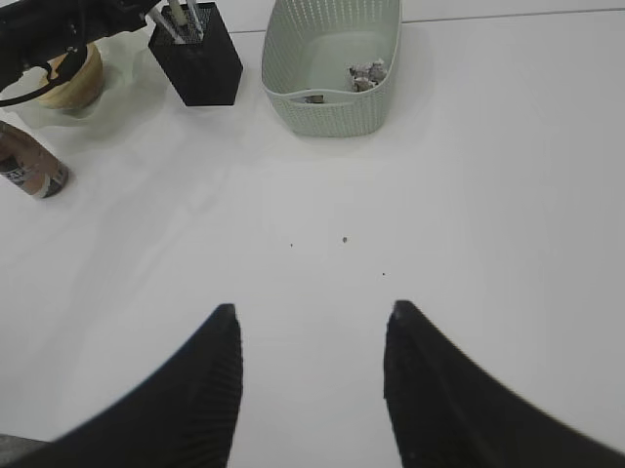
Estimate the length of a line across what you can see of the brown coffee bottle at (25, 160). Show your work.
Real span ≈ 5.6 cm
Edges: (11, 181), (38, 143)
Span in pixels = √((38 − 11)² + (181 − 143)²) = 47 px
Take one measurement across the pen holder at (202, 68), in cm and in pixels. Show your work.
Real span ≈ 9.5 cm
Edges: (163, 70), (231, 41)
Span in pixels = √((231 − 163)² + (70 − 41)²) = 74 px
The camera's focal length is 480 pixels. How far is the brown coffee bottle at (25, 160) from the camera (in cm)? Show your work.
Distance from the camera = focal length × real span / span in pixels = 480 × 5.6 / 47 = 57.2 cm
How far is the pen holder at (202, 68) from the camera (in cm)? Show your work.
Distance from the camera = focal length × real span / span in pixels = 480 × 9.5 / 74 = 61.6 cm
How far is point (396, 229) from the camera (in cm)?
52.2
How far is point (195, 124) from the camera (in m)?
0.65
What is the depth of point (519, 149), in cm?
53.9
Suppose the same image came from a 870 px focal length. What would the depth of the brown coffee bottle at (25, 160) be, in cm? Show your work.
Distance from the camera = focal length × real span / span in pixels = 870 × 5.6 / 47 = 103.7 cm
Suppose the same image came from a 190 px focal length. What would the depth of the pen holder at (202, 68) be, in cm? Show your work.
Distance from the camera = focal length × real span / span in pixels = 190 × 9.5 / 74 = 24.4 cm
